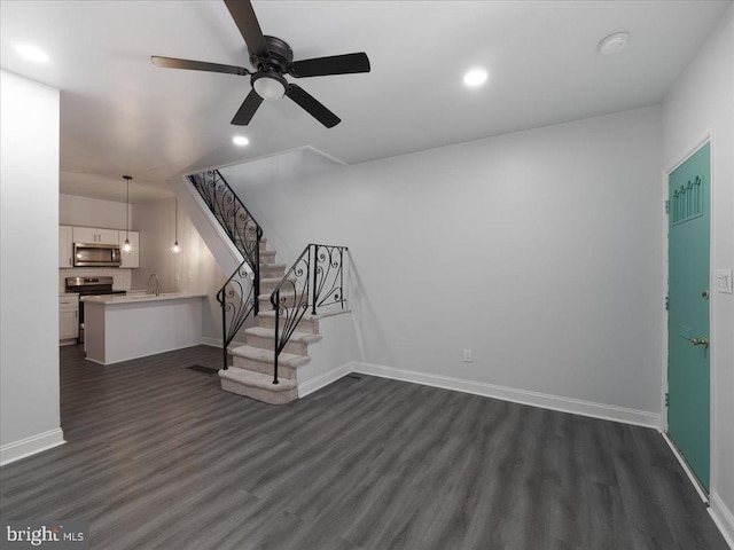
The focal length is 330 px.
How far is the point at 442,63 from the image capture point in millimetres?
2348

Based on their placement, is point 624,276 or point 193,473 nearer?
point 193,473

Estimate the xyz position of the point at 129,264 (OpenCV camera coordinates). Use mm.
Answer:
(-5129, -235, 7195)

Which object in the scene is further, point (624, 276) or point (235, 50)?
point (624, 276)

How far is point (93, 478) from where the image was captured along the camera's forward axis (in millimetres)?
2217

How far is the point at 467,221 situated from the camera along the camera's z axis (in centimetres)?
380

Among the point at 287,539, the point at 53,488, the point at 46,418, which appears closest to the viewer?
the point at 287,539

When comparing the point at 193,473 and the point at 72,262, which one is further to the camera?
the point at 72,262

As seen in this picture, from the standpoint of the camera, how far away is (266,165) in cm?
532

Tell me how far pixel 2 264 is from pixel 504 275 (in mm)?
4266

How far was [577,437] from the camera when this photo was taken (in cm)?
280

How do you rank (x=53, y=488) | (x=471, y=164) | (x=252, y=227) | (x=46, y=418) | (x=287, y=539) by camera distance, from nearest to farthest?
(x=287, y=539)
(x=53, y=488)
(x=46, y=418)
(x=471, y=164)
(x=252, y=227)

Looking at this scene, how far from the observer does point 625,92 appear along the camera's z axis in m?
2.71

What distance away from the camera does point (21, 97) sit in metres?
2.51

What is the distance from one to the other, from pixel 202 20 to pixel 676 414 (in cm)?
427

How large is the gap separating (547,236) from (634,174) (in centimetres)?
86

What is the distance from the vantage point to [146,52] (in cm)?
225

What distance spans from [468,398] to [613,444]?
4.23ft

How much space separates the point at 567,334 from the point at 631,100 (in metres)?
2.14

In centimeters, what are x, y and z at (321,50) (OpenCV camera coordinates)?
(-30, -150, 223)

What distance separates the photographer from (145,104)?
2.97 meters

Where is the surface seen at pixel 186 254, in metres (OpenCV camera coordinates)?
(-3.54, -0.39, 6.54)

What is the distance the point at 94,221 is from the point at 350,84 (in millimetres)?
7007
